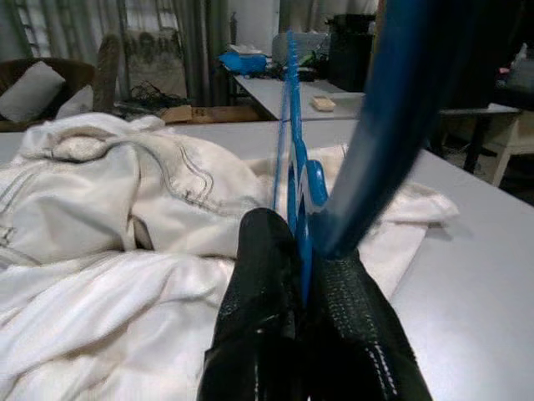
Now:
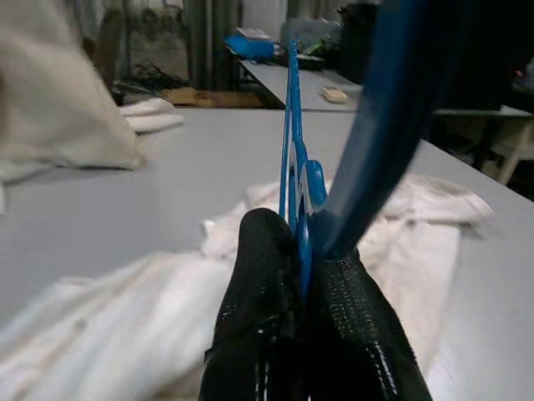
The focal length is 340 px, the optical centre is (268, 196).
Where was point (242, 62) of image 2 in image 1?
[236, 77]
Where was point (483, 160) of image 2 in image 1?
[478, 158]
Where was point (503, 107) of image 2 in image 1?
[491, 105]
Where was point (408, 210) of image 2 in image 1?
hidden
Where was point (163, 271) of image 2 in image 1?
[141, 267]
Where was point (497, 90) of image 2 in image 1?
[482, 89]
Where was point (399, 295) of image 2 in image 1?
hidden
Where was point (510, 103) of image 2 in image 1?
[497, 100]
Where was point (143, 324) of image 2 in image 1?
[120, 311]
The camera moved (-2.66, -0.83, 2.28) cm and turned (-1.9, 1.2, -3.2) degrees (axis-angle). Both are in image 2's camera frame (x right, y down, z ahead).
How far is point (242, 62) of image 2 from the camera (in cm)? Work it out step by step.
Same point in image 1: (236, 77)
Lens distortion: small
Corrected for the turn = (236, 77) rotated by (1.9, -1.2, 3.2) degrees = (235, 62)
Disparity in x = 235 - 242 = -7 px, too small to triangulate
Estimated depth ≈ 129.2 cm
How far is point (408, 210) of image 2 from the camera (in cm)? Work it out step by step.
Same point in image 1: hidden, so can't triangulate
Estimated depth ≈ 34.9 cm
